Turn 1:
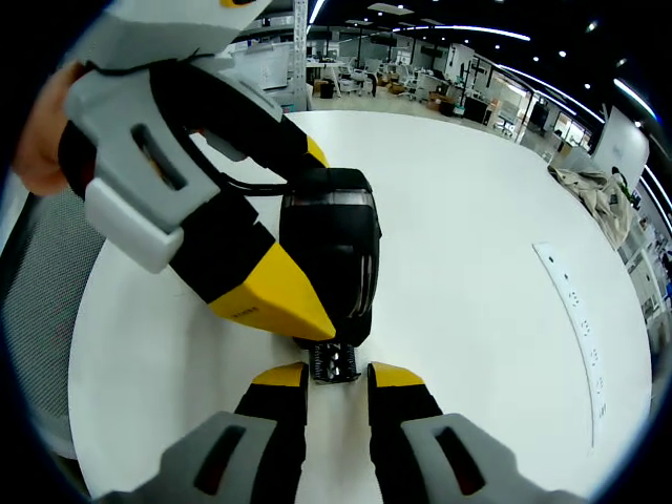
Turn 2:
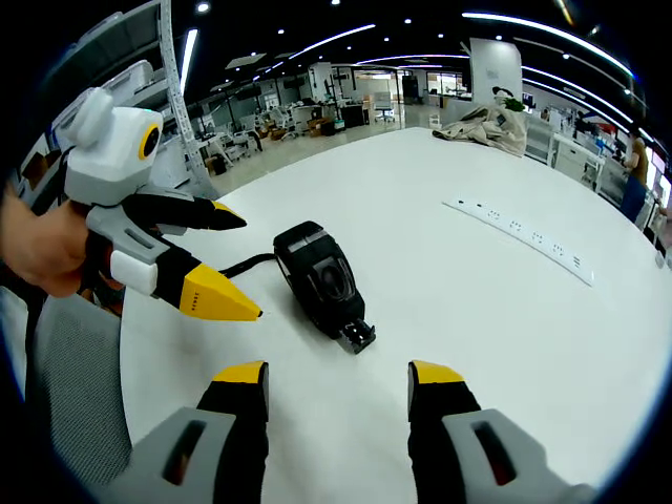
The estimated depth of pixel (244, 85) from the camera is one hundred fifty-nine inches.
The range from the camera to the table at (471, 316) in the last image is seven inches.
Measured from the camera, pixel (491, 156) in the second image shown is twenty inches away.
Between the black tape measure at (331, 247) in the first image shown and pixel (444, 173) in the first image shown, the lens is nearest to the black tape measure at (331, 247) in the first image shown.
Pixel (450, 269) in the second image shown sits nine inches from the camera.
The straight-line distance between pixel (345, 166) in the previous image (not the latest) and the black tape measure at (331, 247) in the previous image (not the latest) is nine inches.
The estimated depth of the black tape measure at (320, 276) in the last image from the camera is six inches.
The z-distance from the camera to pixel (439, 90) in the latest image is one hundred sixty-two inches.
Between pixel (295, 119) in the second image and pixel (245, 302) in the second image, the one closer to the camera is pixel (245, 302) in the second image.
